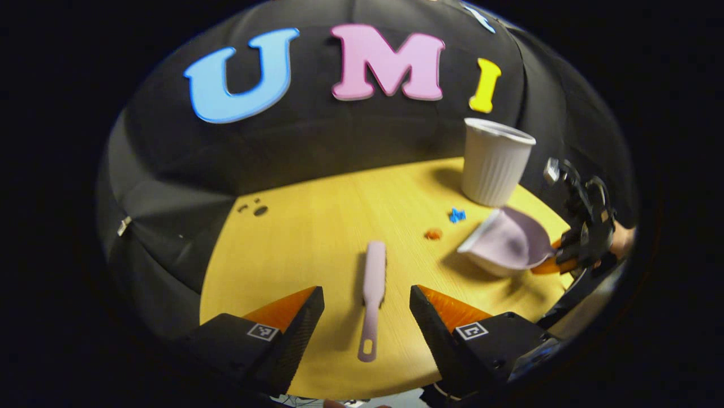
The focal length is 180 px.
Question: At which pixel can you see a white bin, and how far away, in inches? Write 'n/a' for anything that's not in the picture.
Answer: (494, 162), 12.4 in

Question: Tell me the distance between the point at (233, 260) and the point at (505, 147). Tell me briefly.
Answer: The straight-line distance between the point at (233, 260) and the point at (505, 147) is 25.8 in.

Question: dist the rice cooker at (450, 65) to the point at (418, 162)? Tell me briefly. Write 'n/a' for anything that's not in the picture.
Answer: n/a

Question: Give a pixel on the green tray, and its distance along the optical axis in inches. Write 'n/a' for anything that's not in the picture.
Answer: n/a

